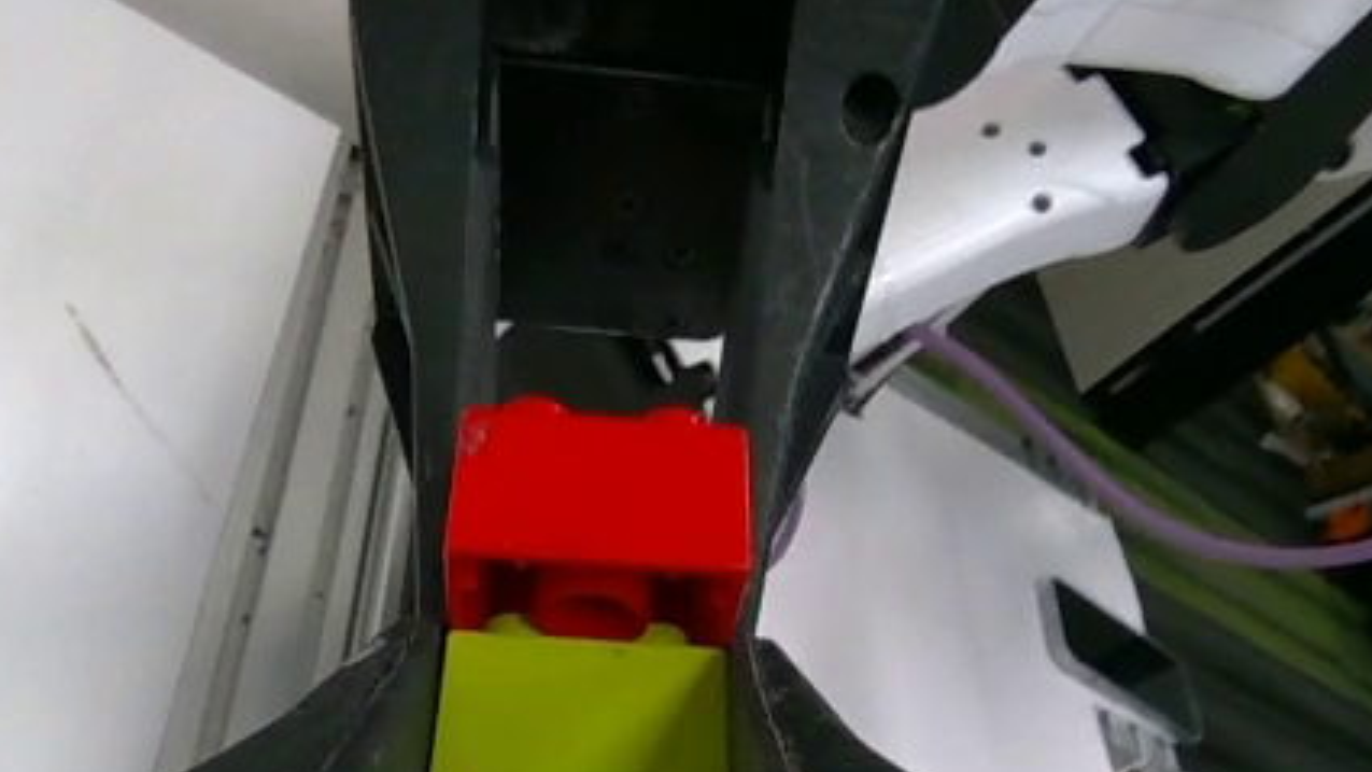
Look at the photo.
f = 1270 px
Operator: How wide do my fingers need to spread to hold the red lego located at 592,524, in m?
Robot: 0.03
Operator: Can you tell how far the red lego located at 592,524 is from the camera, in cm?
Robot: 13
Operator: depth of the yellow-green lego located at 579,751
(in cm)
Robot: 13
